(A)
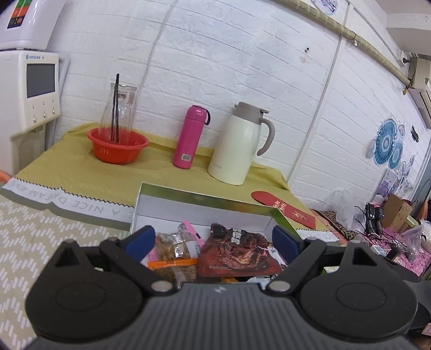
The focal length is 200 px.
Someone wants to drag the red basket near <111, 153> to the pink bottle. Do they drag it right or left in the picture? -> Right.
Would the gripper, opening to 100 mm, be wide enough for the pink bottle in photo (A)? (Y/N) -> Y.
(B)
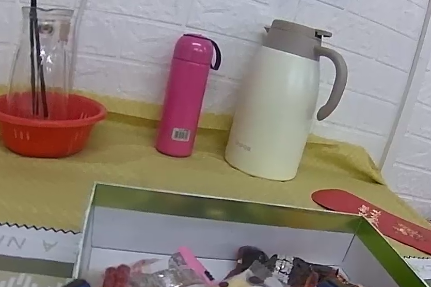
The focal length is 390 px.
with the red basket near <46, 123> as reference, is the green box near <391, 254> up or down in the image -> Down.
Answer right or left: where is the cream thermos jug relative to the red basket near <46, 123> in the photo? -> Right.
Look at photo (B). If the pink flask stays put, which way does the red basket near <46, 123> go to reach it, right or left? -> Right.
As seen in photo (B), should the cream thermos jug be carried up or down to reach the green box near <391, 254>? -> Down.
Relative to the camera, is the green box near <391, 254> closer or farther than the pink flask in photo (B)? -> Closer.
